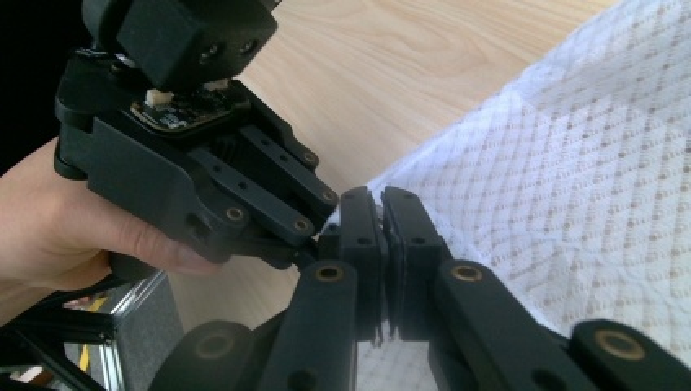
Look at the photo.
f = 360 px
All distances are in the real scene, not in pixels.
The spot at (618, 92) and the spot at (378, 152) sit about 12.0 cm from each other.
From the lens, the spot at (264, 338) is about 6.2 cm away.
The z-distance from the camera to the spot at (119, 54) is 13.0 cm.
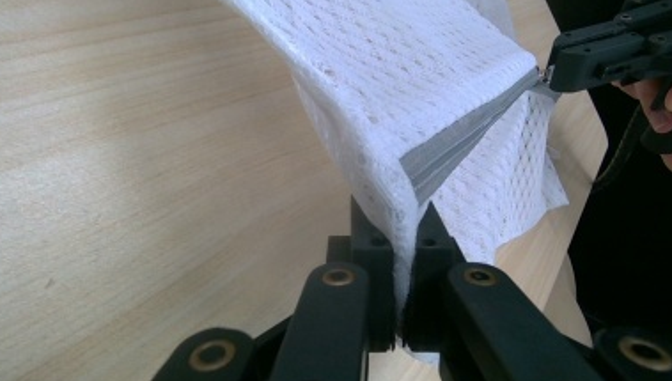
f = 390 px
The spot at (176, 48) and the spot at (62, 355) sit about 9.9 cm from each other.
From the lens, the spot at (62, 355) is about 9.6 cm away.
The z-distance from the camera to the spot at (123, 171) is 11.5 cm.
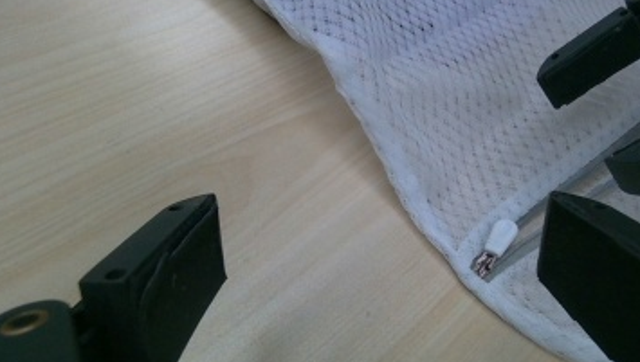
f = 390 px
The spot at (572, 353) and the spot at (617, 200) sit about 8.4 cm from each other.
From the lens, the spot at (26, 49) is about 22.3 cm away.
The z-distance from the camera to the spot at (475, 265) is 16.7 cm.
